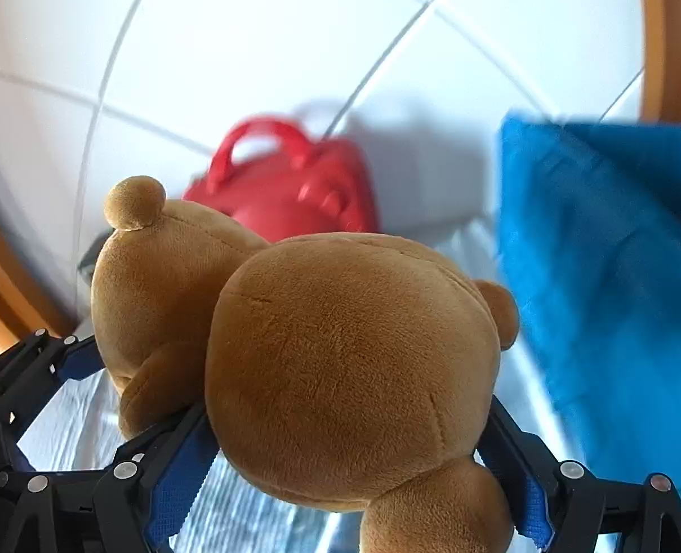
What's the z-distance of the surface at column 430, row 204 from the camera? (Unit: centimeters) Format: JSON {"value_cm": 66.1}
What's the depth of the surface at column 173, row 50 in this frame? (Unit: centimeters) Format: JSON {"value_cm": 43.6}
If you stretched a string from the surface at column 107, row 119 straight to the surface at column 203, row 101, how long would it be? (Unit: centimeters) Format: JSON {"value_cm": 19.7}
